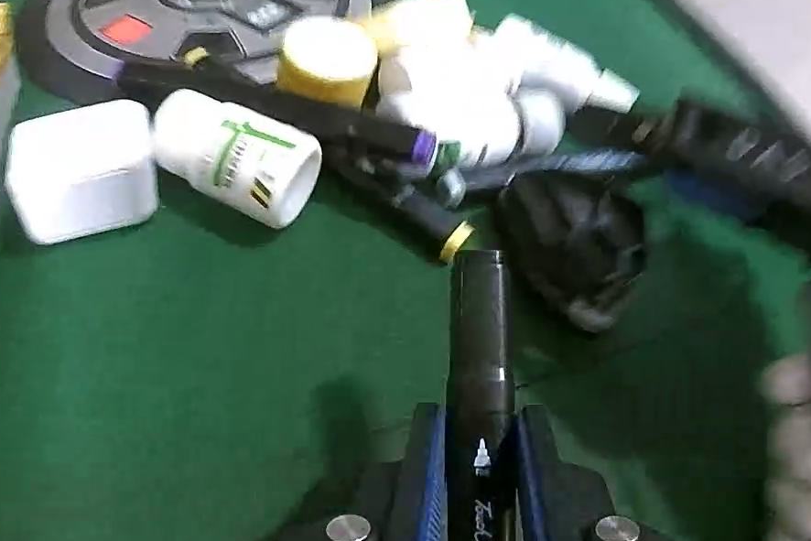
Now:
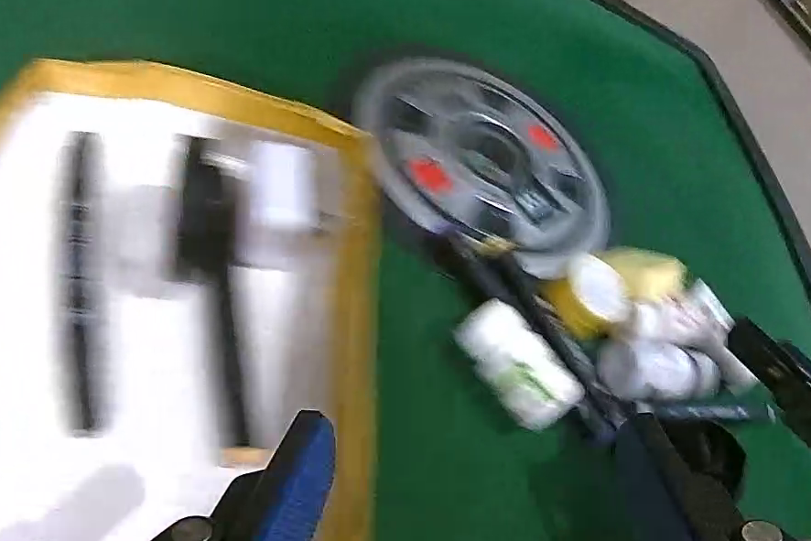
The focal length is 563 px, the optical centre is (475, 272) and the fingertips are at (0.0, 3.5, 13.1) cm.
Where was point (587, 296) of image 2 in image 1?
[305, 57]
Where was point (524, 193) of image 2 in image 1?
[253, 11]
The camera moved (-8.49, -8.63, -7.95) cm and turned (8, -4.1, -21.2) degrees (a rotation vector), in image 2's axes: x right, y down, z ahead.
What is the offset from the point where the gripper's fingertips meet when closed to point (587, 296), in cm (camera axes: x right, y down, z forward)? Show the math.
Match in image 1: (305, 57)
Lens distortion: too large to triangulate
Estimated depth ~ 30.0 cm
Right of the camera = (x - centre x) * depth / focal length = (587 - 475) * 30.0 / 563 = 6.0 cm
Down from the camera = (y - centre y) * depth / focal length = (296 - 272) * 30.0 / 563 = 1.3 cm
Offset = (right, down, depth) - fingertips = (6.0, 1.3, 30.0) - (0.0, 3.5, 13.1) = (6.0, -2.2, 16.9) cm
Would closing now pinch that exact spot? no
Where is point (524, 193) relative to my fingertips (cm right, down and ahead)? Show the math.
Match in image 1: (253, 11)
Lens distortion: too large to triangulate
Estimated depth ~ 37.4 cm
Right of the camera = (x - centre x) * depth / focal length = (524 - 475) * 37.4 / 563 = 3.3 cm
Down from the camera = (y - centre y) * depth / focal length = (193 - 272) * 37.4 / 563 = -5.2 cm
Offset = (right, down, depth) - fingertips = (3.3, -5.2, 37.4) - (0.0, 3.5, 13.1) = (3.3, -8.7, 24.3) cm
Would closing now pinch that exact spot? no
